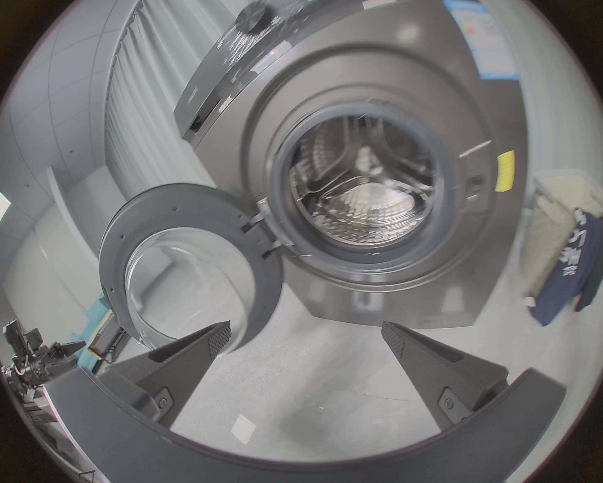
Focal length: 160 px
Operator: Please tell me the depth of the spot at pixel (370, 242) as seen from the camera.
Robot: 395 mm.
Operator: Please tell me the depth of the spot at pixel (247, 362) as seen from the camera.
Robot: 619 mm.
Operator: Depth check: which is nearer the camera, the spot at pixel (379, 105) or the spot at pixel (440, 250)?
Robot: The spot at pixel (379, 105).
Operator: Given the spot at pixel (256, 154) and the spot at pixel (434, 157), return the one closer to the camera.
Robot: The spot at pixel (434, 157).
Operator: The spot at pixel (327, 185): less than 1100 mm from camera?
Robot: Yes.
Operator: How far is the spot at pixel (256, 154) from the spot at pixel (379, 105)?
Robot: 218 mm.
